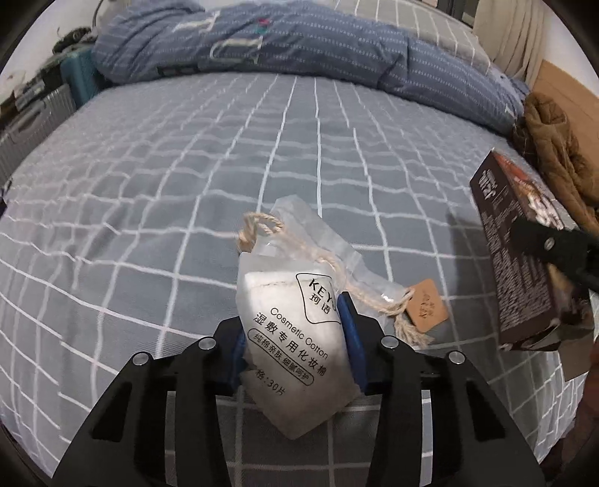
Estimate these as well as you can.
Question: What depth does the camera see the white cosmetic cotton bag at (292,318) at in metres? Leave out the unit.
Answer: 0.09

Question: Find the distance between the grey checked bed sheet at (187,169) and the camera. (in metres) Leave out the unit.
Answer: 0.20

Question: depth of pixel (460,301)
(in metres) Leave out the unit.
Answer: 0.14

